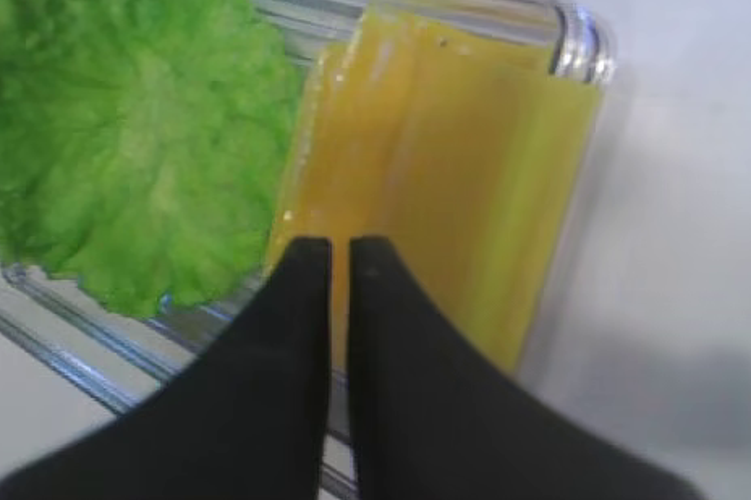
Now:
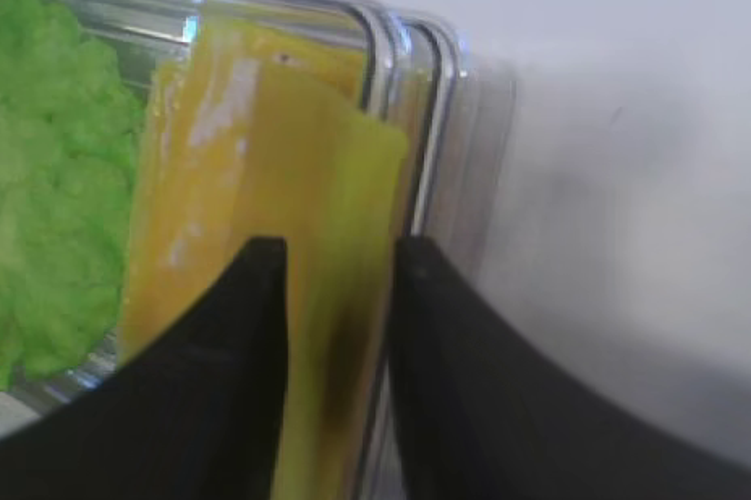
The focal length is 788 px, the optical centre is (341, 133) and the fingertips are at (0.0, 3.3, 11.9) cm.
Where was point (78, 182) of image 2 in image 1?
[235, 141]
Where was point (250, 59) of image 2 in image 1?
[411, 43]
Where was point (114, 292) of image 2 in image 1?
[259, 237]
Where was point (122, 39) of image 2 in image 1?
[282, 24]
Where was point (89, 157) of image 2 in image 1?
[246, 121]
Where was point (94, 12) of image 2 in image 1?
out of view
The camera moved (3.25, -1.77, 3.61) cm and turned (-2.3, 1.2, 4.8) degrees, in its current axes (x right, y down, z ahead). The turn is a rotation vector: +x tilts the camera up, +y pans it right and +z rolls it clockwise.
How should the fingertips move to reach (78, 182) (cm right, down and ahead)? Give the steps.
In image 1: (235, 141)
Lens distortion: small
Without the rotation = (235, 141) rotated by (2.3, -1.2, -4.8) degrees = (218, 119)
Shift in x = 218 − 78 = 140 px
Pixels from centre = 218 − 341 = -123 px
Depth = (focal length × move right − pixels from centre × move ahead) / shift = (788 × 3.25 − (-123) × 3.61) / 140 = (2561 − (-444.03)) / 140 = 3005.03 / 140 = 21.5 cm
Right of the camera = (x − centre x) × depth / focal length = (78 − 341) × 21.5 / 788 = -7.2 cm
Down from the camera = (y − centre y) × depth / focal length = (182 − 133) × 21.5 / 788 = 1.3 cm
Offset = (right, down, depth) − fingertips = (-7.2, 1.3, 21.5) − (0.0, 3.3, 11.9) = (-7.2, -2.0, 9.6) cm
Between the fingers? no
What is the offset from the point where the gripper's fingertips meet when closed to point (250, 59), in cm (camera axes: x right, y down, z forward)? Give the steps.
In image 1: (411, 43)
Lens distortion: small
Without the rotation = (411, 43) rotated by (2.3, -1.2, -4.8) degrees = (386, 6)
Shift in x = 386 − 250 = 136 px
Pixels from centre = 386 − 341 = 45 px
Depth = (focal length × move right − pixels from centre × move ahead) / shift = (788 × 3.25 − 45 × 3.61) / 136 = (2561 − 162.45) / 136 = 2398.55 / 136 = 17.6 cm
Right of the camera = (x − centre x) × depth / focal length = (250 − 341) × 17.6 / 788 = -2.0 cm
Down from the camera = (y − centre y) × depth / focal length = (59 − 133) × 17.6 / 788 = -1.7 cm
Offset = (right, down, depth) − fingertips = (-2.0, -1.7, 17.6) − (0.0, 3.3, 11.9) = (-2.0, -5.0, 5.7) cm
Between the fingers? no
